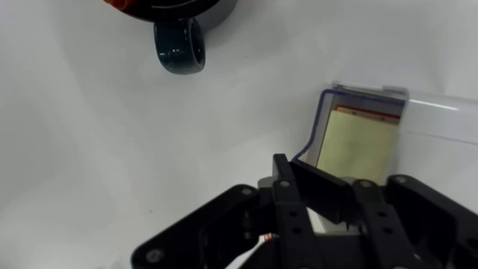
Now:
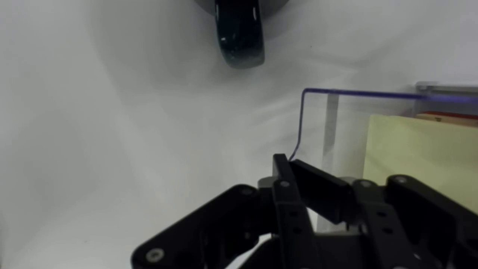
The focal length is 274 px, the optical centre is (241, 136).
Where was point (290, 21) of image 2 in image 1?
[228, 32]
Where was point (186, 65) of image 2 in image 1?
[141, 67]
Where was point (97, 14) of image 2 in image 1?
[60, 20]
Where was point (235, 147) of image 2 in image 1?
[185, 136]
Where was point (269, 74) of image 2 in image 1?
[212, 76]
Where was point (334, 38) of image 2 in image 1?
[264, 47]
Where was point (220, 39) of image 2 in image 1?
[159, 54]
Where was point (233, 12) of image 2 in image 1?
[167, 35]
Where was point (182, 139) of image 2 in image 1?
[140, 130]
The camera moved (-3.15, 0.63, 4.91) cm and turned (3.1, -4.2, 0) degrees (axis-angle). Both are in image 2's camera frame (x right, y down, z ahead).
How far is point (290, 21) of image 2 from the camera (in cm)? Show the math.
Same point in image 1: (228, 32)
Lens distortion: small
Corrected for the turn = (228, 32) rotated by (-3.1, 4.2, 0) degrees = (248, 49)
Disparity in x = 248 - 290 = -42 px
Pixels from centre = 248 - 241 = 7 px
Depth = (focal length * move right - pixels from centre * move ahead) / disparity = (274 * (-3.15) - 7 * 4.91) / (-42) = (-863.1 - 34.37) / (-42) = -897.47 / (-42) = 21.4 cm
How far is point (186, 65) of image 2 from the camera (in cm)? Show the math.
Same point in image 1: (141, 67)
Lens distortion: small
Corrected for the turn = (141, 67) rotated by (-3.1, 4.2, 0) degrees = (164, 84)
Disparity in x = 164 - 186 = -22 px
Pixels from centre = 164 - 241 = -77 px
Depth = (focal length * move right - pixels from centre * move ahead) / disparity = (274 * (-3.15) - (-77) * 4.91) / (-22) = (-863.1 - (-378.07)) / (-22) = -485.03 / (-22) = 22.0 cm
